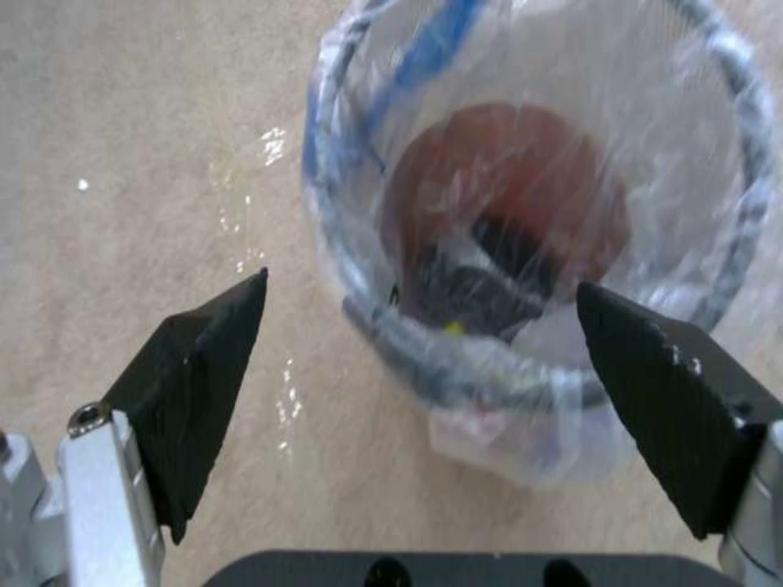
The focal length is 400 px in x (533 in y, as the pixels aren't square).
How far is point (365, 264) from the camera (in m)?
0.202
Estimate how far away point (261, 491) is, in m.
0.431
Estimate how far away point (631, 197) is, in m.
0.252
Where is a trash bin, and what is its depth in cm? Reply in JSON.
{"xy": [506, 152], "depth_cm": 35.0}
